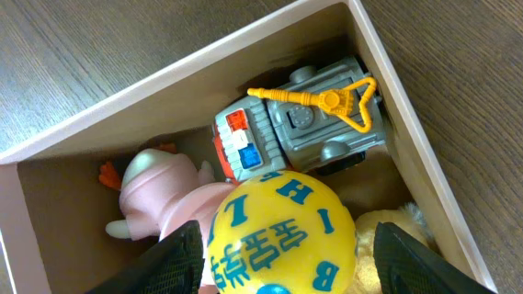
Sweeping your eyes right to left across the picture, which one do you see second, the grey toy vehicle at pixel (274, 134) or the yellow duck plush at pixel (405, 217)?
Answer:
The grey toy vehicle.
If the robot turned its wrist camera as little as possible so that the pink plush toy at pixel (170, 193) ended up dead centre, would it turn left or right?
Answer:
Left.
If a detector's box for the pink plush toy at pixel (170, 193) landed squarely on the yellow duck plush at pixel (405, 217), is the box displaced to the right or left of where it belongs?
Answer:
Right.
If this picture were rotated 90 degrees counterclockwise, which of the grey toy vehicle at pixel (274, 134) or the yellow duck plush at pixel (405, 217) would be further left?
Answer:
The grey toy vehicle.
